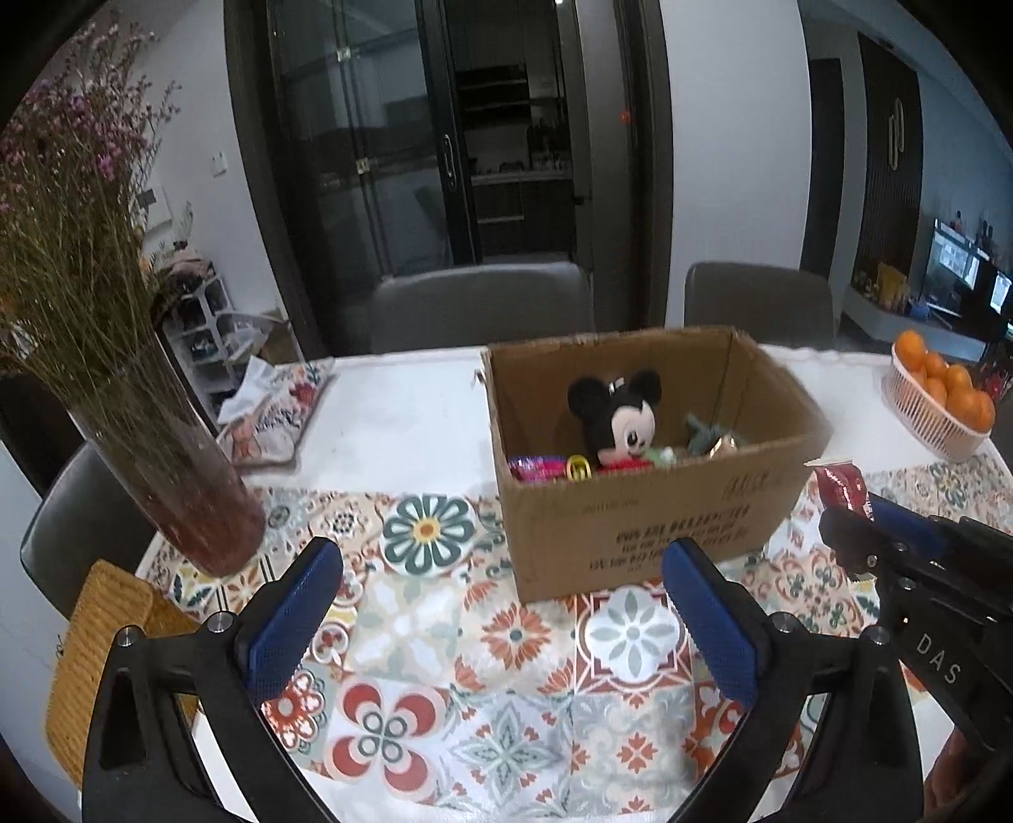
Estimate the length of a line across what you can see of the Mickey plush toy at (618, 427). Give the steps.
Actual span: about 6.9 cm
Endpoints: (613, 379), (623, 460)
Apparent span = sqrt((623 - 613)^2 + (460 - 379)^2) = 82 px
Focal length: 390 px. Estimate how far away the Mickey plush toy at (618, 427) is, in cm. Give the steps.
Depth = focal length * actual span / apparent span = 390 * 6.9 / 82 = 32.8 cm
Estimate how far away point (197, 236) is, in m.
1.207
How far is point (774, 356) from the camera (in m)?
0.528
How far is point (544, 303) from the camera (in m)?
0.597
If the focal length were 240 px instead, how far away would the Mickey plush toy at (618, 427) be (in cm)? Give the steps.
Depth = focal length * actual span / apparent span = 240 * 6.9 / 82 = 20.2 cm
